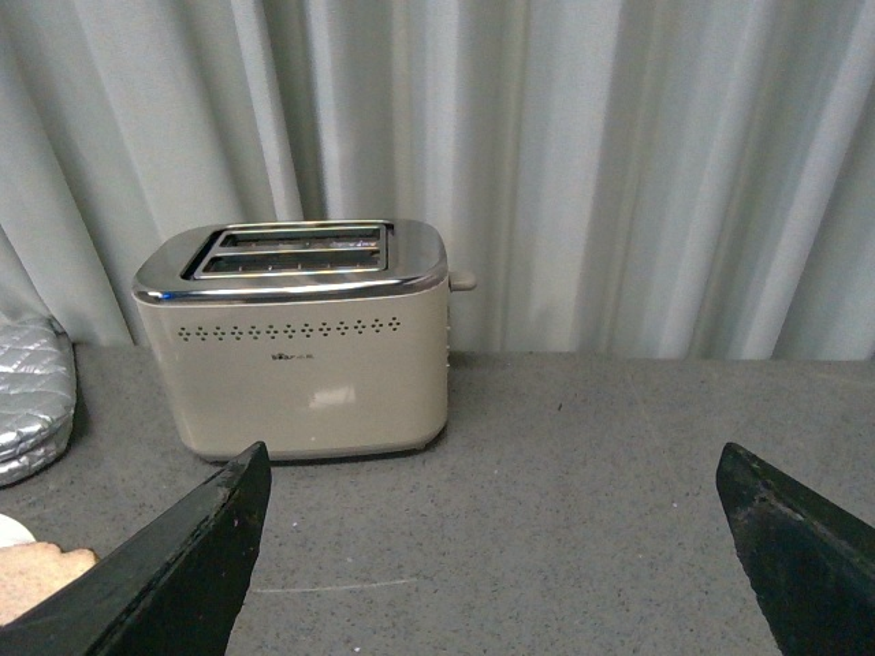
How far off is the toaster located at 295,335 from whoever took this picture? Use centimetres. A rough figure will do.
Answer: roughly 42 cm
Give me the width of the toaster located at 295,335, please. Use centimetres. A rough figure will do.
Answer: roughly 24 cm
